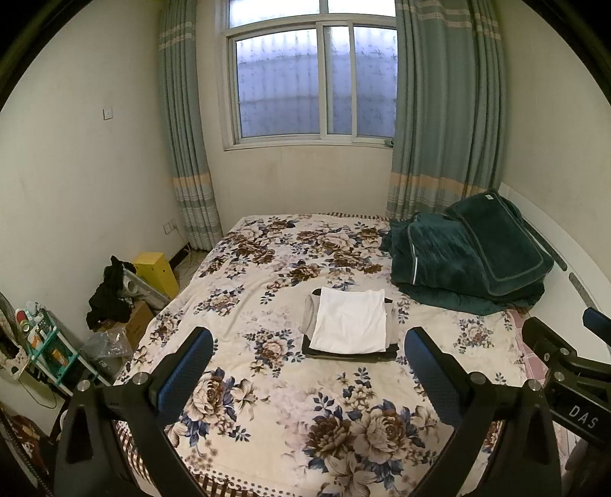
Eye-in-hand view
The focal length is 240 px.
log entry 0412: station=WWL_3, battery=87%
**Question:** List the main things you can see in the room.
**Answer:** Bed, window, curtains, folded cloths, green blanket, yellow box

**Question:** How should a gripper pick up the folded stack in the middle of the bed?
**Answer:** Gently, supporting it from below to keep the folds

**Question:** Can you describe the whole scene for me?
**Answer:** This is a bedroom with a bed under a window, covered in a cream sheet with a flower pattern. Some folded cloths lie in the middle of the bed, and a dark green blanket is piled on the right side. Assorted items are gathered on the floor to the left, and a gripper's dark jaws show at the bottom of the view.

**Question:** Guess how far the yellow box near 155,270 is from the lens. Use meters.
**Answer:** About 1.43 m.

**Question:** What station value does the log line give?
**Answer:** The log line gives the station as WWL_3.

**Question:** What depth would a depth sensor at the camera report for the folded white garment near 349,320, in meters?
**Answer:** About 0.67 m.

